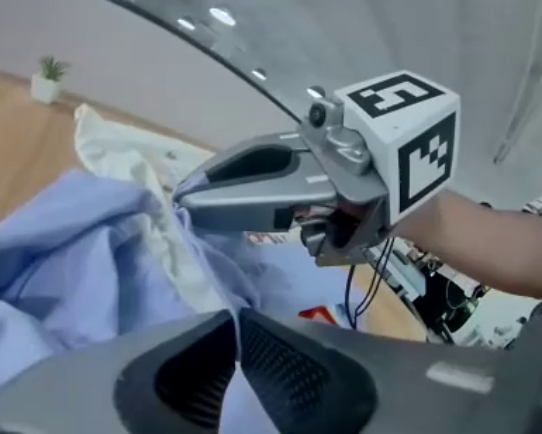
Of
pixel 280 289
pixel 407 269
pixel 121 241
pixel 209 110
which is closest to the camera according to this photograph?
pixel 121 241

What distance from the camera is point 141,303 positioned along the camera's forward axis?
0.128 m

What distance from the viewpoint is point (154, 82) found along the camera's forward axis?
0.424m

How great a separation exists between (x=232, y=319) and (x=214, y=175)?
0.098m

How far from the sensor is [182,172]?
1.190 feet

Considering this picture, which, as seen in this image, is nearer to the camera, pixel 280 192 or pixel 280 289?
pixel 280 192

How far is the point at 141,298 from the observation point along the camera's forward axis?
0.131 metres

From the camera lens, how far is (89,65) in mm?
305

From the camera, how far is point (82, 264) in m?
0.100

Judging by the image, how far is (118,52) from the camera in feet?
1.077

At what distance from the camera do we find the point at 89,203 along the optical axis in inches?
4.82

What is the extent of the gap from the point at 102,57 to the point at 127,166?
0.363 m

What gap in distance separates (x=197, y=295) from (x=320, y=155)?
0.476ft

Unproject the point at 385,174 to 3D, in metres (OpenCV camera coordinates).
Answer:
(0.064, -0.023, 0.115)

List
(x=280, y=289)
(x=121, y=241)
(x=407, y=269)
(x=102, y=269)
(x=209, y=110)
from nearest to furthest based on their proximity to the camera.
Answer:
(x=102, y=269)
(x=121, y=241)
(x=280, y=289)
(x=209, y=110)
(x=407, y=269)

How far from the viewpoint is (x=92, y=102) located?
1.135 ft

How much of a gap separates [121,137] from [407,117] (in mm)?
396

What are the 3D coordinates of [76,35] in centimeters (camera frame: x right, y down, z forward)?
(-39.4, -39.1, 24.5)

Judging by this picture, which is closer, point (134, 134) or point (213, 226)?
point (213, 226)

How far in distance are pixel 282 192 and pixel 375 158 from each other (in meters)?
0.058

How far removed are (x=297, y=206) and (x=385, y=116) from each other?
2.87 inches

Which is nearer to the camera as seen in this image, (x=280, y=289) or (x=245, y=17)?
(x=280, y=289)

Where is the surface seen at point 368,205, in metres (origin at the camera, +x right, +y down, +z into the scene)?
(0.058, -0.007, 0.125)
